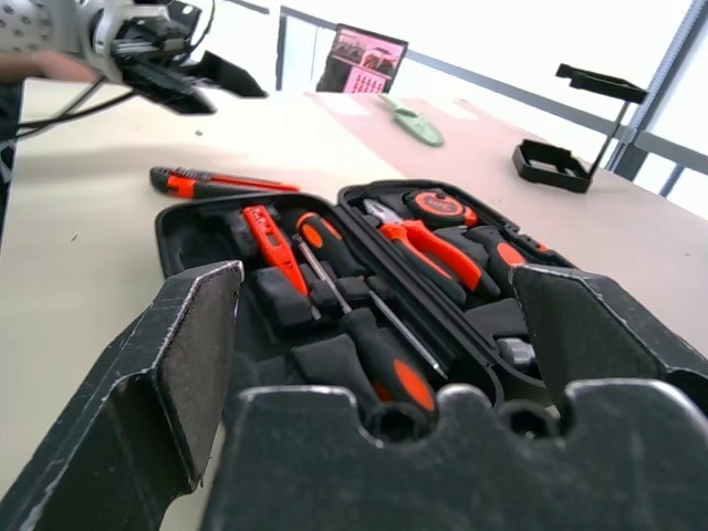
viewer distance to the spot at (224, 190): 387 mm
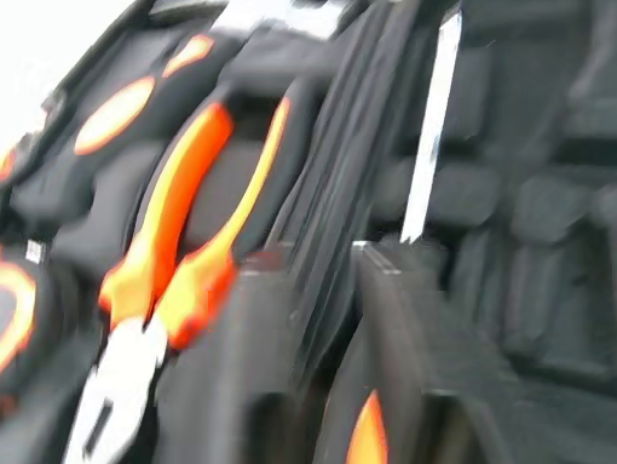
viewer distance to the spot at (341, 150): 149 mm
